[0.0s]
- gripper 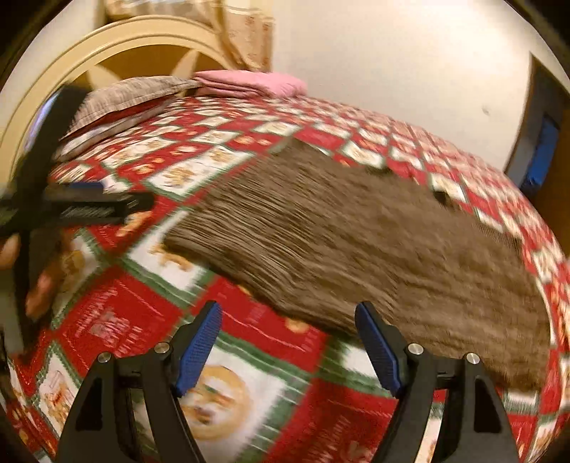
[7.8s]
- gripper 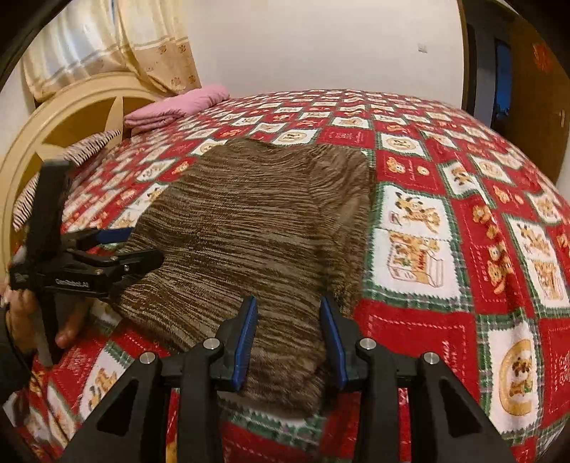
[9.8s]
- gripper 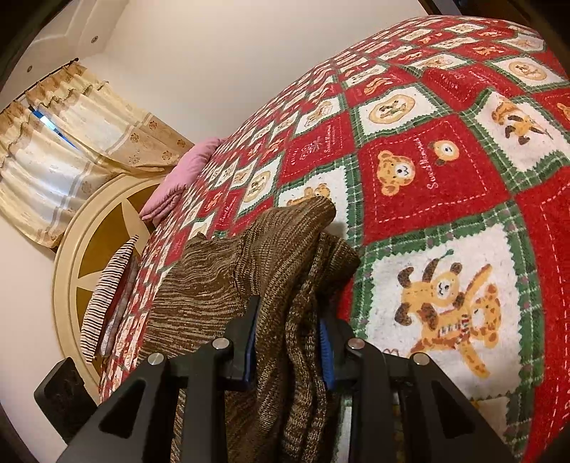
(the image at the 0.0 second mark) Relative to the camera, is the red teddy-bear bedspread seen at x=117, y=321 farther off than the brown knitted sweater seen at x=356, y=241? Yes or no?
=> No
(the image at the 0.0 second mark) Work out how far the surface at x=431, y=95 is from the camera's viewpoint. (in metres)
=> About 1.264 meters
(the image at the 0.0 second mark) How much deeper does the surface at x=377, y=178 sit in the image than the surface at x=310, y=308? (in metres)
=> About 0.158 meters
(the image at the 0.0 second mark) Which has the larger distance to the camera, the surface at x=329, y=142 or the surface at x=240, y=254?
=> The surface at x=329, y=142
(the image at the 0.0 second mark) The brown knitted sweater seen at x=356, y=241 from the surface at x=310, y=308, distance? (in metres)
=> About 0.080 meters
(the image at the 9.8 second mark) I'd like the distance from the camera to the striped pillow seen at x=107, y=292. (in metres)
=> About 0.692 meters
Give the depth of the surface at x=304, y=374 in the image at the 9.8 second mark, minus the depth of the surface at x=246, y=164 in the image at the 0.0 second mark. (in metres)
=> -0.224 meters
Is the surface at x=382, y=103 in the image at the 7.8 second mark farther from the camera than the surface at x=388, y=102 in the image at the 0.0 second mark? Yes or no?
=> No
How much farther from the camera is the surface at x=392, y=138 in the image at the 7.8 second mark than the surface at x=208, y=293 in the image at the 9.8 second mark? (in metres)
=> 0.147 meters
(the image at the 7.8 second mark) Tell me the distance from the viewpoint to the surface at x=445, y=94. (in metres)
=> About 1.254 meters
